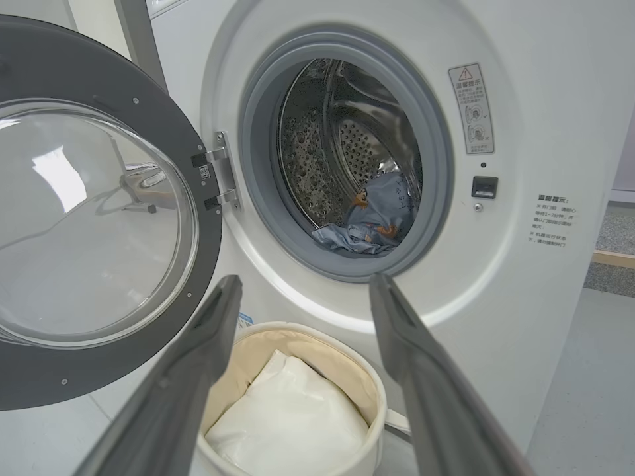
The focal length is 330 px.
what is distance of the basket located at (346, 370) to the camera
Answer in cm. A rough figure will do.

I'd say 54 cm.

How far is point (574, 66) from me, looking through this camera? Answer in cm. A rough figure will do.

25 cm.

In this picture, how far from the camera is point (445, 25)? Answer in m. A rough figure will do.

0.30 m.

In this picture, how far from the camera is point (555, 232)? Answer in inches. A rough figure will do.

The depth is 12 in.

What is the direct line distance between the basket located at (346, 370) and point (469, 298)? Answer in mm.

Straight line: 250 mm.

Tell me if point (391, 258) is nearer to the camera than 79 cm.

Yes.

